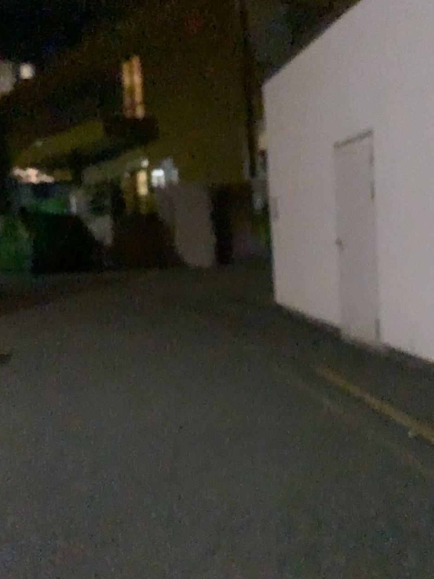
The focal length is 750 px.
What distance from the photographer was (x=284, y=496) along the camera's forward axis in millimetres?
3689

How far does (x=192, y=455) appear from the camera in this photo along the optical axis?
441 cm

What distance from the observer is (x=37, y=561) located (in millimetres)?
3109

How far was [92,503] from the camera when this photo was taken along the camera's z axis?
12.2ft

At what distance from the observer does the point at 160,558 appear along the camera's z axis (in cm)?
307

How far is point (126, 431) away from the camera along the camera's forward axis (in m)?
4.96

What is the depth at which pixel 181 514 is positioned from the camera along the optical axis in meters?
3.53

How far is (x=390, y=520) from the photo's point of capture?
3350mm
